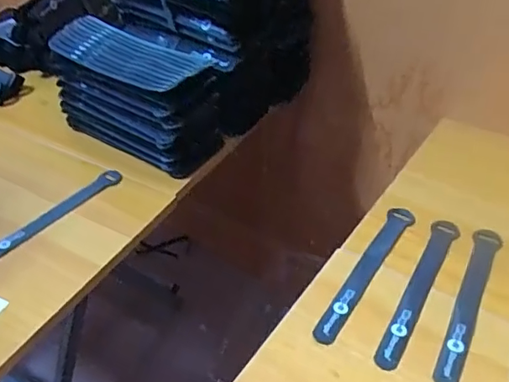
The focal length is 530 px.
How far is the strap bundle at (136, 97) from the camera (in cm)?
66.4
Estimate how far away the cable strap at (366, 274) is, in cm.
52.0
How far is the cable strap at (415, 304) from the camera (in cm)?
50.1
